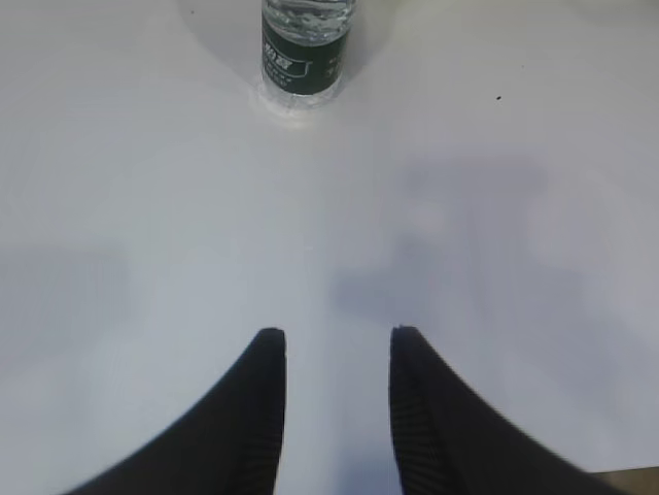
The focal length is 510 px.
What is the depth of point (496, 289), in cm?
36.9
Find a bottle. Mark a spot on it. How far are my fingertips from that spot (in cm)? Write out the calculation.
Where the fingertips would meet: at (339, 364), depth ≈ 12.0 cm
Bottle: at (305, 31), depth ≈ 30.2 cm
Forward = object depth − fingertip depth = 30.2 − 12.0 = 18.2 cm
Right of the fingertips ≈ -1.7 cm
Down from the fingertips ≈ -15.0 cm
Distance = √(forward² + right² + down²) = √(18.2² + (-1.7)² + (-15.0)²) = 23.6 cm
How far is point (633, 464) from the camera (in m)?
0.346
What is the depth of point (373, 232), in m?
0.368
